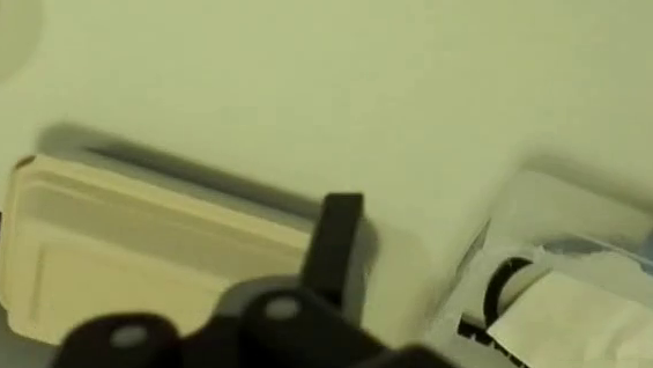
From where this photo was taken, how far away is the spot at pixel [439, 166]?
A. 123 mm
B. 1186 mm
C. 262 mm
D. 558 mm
D.

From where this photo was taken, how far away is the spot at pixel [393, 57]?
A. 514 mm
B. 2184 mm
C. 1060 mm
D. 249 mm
A.

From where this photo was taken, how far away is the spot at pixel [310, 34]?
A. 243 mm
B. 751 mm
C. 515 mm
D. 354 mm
C.

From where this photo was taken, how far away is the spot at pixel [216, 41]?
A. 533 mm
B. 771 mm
A.

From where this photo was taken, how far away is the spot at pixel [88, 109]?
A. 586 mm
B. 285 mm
A.

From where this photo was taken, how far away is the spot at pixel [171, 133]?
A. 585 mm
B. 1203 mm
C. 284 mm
A.

